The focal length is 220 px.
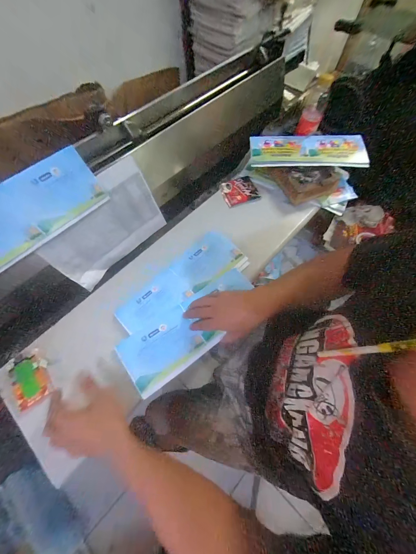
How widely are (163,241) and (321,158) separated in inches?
18.74

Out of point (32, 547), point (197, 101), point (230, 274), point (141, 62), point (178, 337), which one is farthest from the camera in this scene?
point (141, 62)

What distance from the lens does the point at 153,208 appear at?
0.60 metres

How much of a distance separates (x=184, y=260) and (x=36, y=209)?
12.33 inches

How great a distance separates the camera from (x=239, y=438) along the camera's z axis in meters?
0.45

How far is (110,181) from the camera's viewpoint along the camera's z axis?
1.612ft

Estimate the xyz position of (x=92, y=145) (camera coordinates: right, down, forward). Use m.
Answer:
(-0.256, -0.294, 0.482)

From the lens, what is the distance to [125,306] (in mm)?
475

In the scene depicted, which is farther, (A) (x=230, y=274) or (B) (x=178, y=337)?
(A) (x=230, y=274)

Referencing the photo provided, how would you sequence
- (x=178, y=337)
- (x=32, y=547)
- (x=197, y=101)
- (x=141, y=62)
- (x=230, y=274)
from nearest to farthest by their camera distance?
(x=178, y=337)
(x=230, y=274)
(x=197, y=101)
(x=32, y=547)
(x=141, y=62)

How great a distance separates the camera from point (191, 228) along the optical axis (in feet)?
1.85

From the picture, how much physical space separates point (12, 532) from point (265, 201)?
4.125 ft

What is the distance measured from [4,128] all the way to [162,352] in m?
0.92

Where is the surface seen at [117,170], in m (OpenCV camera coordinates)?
(-0.208, -0.245, 0.498)

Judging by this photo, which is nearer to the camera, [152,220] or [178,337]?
[178,337]

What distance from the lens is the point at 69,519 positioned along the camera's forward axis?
0.80 metres

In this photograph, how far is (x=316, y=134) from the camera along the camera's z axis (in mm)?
619

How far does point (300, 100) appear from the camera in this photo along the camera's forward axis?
3.740ft

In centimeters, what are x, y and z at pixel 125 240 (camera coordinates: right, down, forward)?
(-22.7, -10.1, 59.7)

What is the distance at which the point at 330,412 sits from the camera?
0.25 metres

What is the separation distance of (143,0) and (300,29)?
2.678 feet

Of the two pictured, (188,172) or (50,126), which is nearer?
(188,172)

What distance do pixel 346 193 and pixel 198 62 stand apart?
91.3cm
